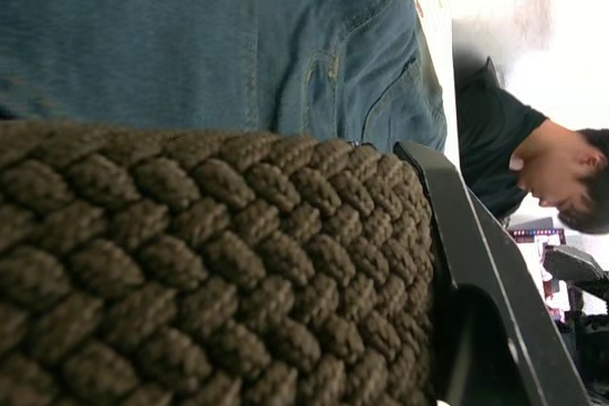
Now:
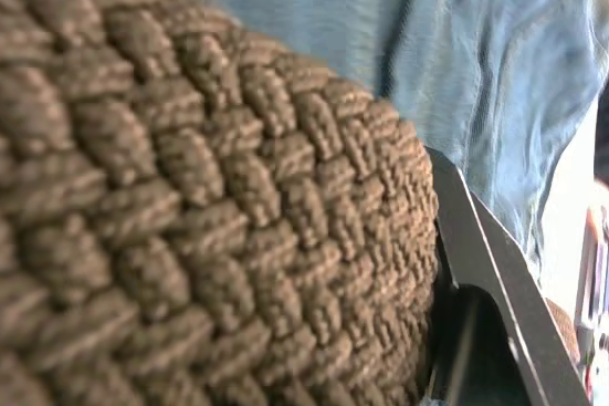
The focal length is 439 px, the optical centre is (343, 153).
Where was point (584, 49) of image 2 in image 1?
[423, 115]
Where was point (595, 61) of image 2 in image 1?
[433, 123]
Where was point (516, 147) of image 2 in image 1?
hidden
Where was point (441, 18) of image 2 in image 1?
[304, 115]
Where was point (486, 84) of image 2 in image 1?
hidden
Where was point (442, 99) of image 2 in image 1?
hidden
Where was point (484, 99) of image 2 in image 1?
hidden
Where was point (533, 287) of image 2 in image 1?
on the gripper
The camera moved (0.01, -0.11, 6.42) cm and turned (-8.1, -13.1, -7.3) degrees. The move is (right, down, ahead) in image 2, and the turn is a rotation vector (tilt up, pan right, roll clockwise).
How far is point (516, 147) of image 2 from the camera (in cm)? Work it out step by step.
Same point in image 1: hidden, so can't triangulate
Depth: about 27.1 cm
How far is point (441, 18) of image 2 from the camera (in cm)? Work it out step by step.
Same point in image 1: (304, 115)
Lens distortion: small
With the camera's turn undone = (304, 115) rotated by (8.1, 13.1, 7.3) degrees = (414, 52)
Disparity in y = 52 - 18 = 34 px
Pixels from centre = 52 - 153 = -101 px
Depth = (focal length * move down - pixels from centre * move ahead) / disparity = (439 * (-0.11) - (-101) * 6.42) / 34 = (-48.29 - (-648.42)) / 34 = 600.13 / 34 = 17.7 cm
